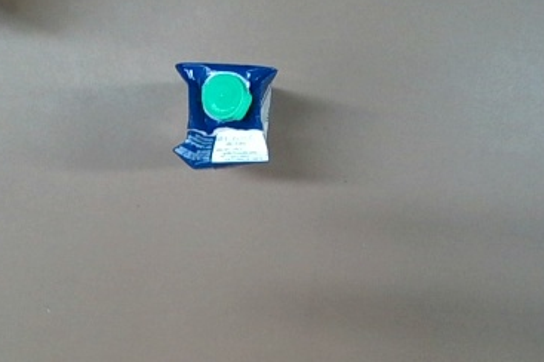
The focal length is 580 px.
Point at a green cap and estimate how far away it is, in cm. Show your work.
Position in the image: (227, 98)
Edges: (202, 96), (251, 96)
Apparent size = 251 - 202 = 49 px
Physical size: about 3.3 cm
Distance = focal length * physical size / apparent size = 580 * 3.3 / 49 = 39.1 cm
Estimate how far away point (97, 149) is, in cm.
59.0
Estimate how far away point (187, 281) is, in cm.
61.5
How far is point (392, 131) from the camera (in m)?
0.576
